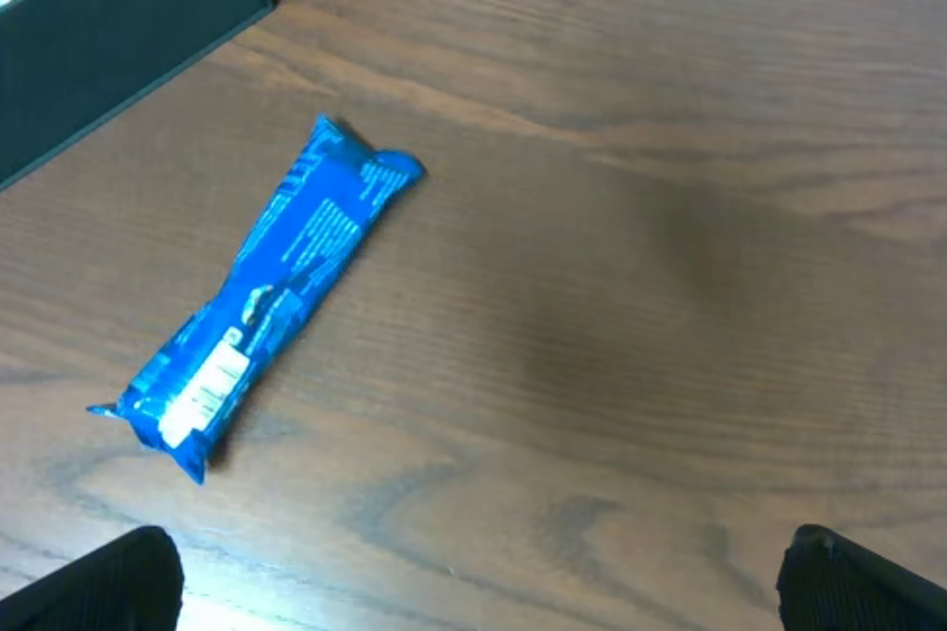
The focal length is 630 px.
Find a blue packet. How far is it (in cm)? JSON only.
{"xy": [177, 404], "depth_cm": 26.7}
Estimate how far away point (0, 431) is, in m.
0.291
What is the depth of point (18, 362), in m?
0.299
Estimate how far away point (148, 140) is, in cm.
32.9
